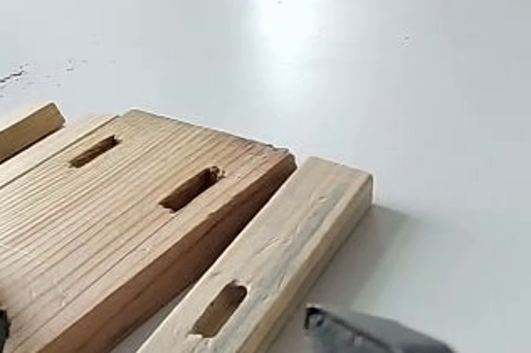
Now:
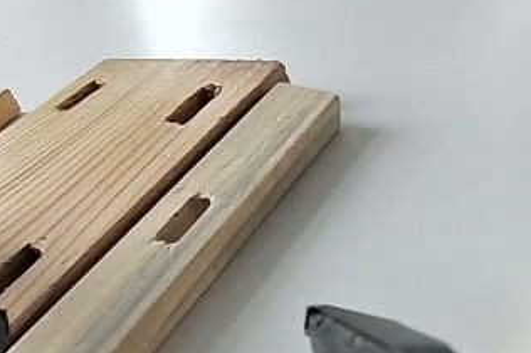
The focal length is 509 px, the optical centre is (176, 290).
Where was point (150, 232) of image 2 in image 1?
[186, 324]
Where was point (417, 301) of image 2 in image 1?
out of view
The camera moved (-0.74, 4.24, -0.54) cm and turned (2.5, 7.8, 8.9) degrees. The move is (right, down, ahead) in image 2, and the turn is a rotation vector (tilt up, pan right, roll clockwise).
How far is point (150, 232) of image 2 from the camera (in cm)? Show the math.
Same point in image 1: (186, 324)
Lens distortion: small
With the camera's turn undone = (186, 324) rotated by (-2.5, -7.8, -8.9) degrees = (124, 350)
Shift in y = 350 - 232 = 118 px
Pixels from centre = 350 - 290 = 60 px
Depth = (focal length × move down - pixels from centre × move ahead) / shift = (509 × 4.24 - 60 × (-0.54)) / 118 = (2158.16 - (-32.4)) / 118 = 2190.56 / 118 = 18.6 cm
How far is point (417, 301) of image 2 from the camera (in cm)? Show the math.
Same point in image 1: out of view, so can't triangulate
Depth by eye ≈ 15.9 cm
